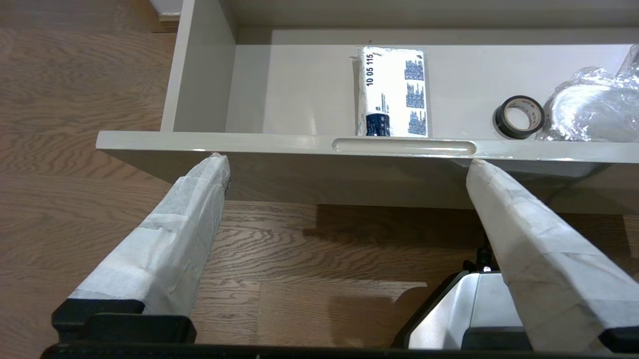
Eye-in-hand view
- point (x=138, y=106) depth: 99.8 cm.
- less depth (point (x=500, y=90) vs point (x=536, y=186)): Point (x=536, y=186).
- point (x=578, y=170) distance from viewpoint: 28.6 cm.
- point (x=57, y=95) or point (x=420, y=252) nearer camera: Point (x=420, y=252).
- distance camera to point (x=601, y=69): 50.6 cm.
